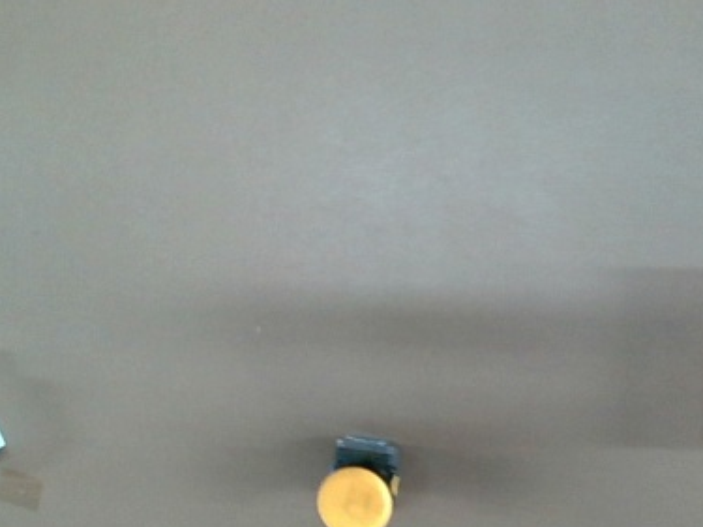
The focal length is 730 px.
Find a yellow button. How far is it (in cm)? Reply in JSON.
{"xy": [355, 499], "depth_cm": 38.5}
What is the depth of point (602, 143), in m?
0.431
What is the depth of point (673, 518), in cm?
45.7
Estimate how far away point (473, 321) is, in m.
0.449
